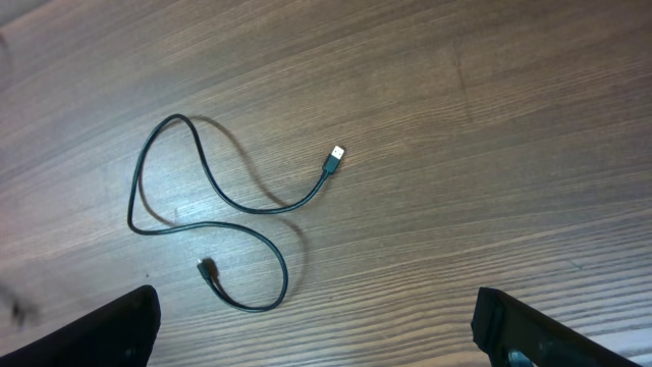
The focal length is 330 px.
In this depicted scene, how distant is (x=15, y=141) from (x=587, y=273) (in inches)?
30.38

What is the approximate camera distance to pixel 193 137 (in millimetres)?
431

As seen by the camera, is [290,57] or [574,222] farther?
[290,57]

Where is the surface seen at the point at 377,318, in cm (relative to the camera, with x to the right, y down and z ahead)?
(6.0, 15.0, 36.4)

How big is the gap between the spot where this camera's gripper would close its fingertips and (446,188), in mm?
294

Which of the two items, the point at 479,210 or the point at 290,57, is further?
the point at 290,57

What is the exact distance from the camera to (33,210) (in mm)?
488

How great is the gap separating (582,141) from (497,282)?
166 millimetres

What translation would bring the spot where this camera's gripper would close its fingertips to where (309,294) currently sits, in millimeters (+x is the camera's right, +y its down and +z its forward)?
(-15, 94, 288)

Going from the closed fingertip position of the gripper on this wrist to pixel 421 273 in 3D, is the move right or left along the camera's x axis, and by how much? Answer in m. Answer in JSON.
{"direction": "right", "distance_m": 0.107}

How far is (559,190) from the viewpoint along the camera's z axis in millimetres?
330

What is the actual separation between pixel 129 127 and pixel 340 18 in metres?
0.320

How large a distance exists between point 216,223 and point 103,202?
0.181m

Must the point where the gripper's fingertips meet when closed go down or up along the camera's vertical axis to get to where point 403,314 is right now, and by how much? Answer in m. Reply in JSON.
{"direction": "down", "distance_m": 0.108}

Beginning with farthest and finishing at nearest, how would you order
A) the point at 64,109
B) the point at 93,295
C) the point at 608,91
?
the point at 64,109 > the point at 93,295 > the point at 608,91

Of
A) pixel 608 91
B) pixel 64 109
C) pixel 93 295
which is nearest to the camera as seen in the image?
pixel 608 91

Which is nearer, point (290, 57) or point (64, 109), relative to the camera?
point (290, 57)

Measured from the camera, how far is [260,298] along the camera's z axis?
0.396 m

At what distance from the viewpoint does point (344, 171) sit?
0.382 metres

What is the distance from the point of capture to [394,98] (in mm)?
374

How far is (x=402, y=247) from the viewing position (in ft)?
1.189

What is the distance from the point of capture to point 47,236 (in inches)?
18.85

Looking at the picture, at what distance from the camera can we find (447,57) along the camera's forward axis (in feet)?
1.192

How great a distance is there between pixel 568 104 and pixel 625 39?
80 mm

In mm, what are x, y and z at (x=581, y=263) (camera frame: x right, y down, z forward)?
(255, 80, 322)

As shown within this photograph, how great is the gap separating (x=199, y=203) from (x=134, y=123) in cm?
15.1

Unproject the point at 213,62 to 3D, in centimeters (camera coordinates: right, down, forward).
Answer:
(-14.3, -15.7, 43.1)
